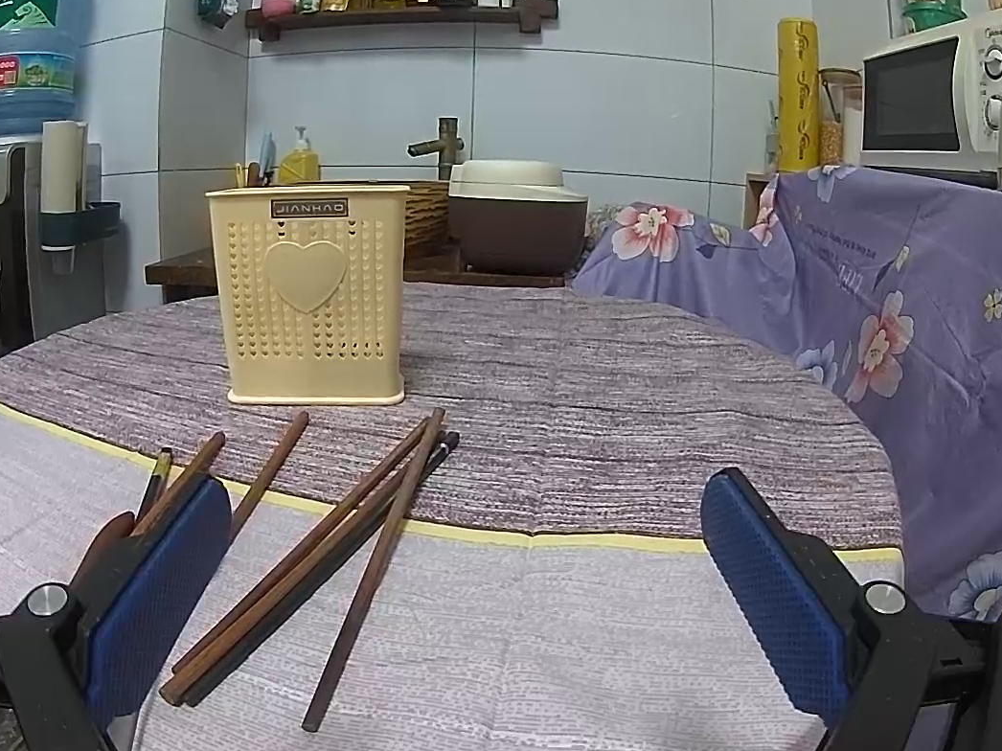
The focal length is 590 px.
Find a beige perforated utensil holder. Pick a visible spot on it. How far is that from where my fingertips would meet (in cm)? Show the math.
Where the fingertips would meet: at (470, 469), depth ≈ 12.9 cm
Beige perforated utensil holder: at (307, 261), depth ≈ 39.0 cm
Forward = object depth − fingertip depth = 39.0 − 12.9 = 26.1 cm
Right of the fingertips ≈ -10.8 cm
Down from the fingertips ≈ -6.7 cm
Straight-line distance = √(forward² + right² + down²) = √(26.1² + (-10.8)² + (-6.7)²) = 29.0 cm
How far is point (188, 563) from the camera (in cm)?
8.4
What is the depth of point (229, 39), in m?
1.26
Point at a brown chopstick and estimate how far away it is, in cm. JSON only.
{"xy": [381, 555], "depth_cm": 24.3}
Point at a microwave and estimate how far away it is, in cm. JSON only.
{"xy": [930, 92], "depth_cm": 68.7}
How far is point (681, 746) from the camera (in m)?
0.14
